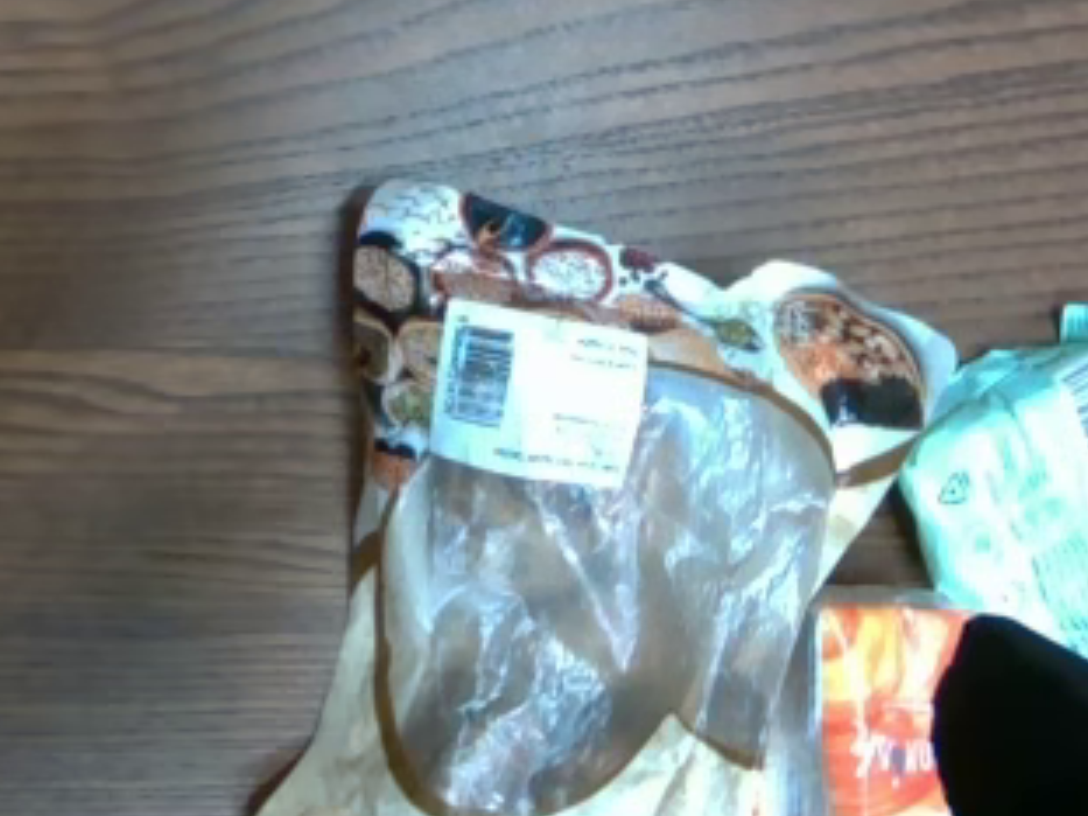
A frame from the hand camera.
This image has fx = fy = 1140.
Planning a pinch grasp on the white barcode label near 540,376: how wide is it?
4.8 cm

which one is more distant the white barcode label near 540,376 or the snack bag near 1068,527
the snack bag

